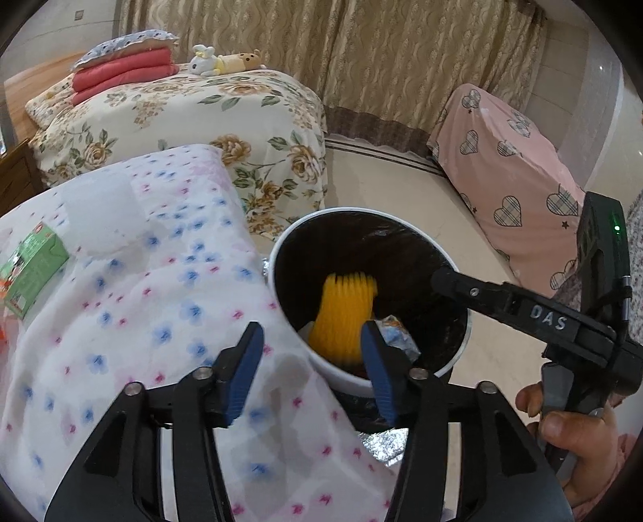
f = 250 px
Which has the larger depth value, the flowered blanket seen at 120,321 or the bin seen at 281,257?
It would be the bin.
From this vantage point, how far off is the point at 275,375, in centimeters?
The camera is 12.8 cm from the point at 275,375.
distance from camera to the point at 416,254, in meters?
It's 0.277 m away.
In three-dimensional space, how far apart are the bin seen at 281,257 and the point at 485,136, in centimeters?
About 161.6 cm apart.
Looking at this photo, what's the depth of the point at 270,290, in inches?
I'd estimate 7.2 in.
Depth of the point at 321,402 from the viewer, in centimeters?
About 12.4 cm.
